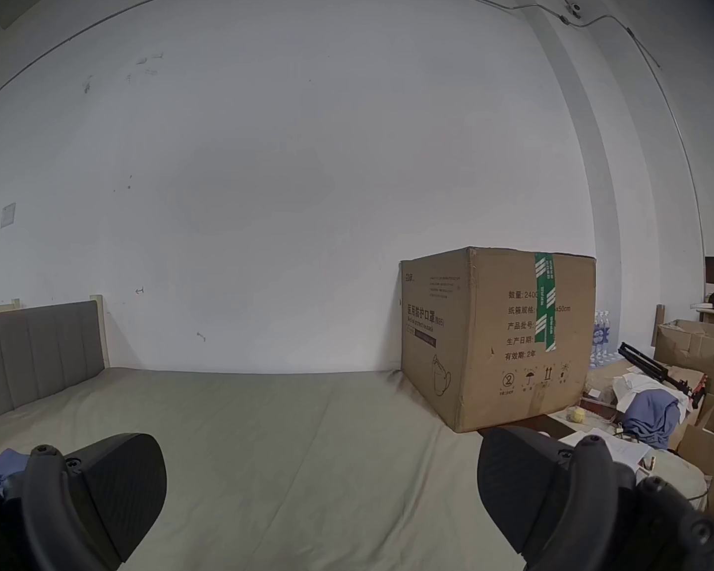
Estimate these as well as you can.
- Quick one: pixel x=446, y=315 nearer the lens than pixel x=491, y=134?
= yes
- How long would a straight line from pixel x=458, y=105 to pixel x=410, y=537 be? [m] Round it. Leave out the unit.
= 1.77
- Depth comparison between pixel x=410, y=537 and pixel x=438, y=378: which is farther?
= pixel x=438, y=378
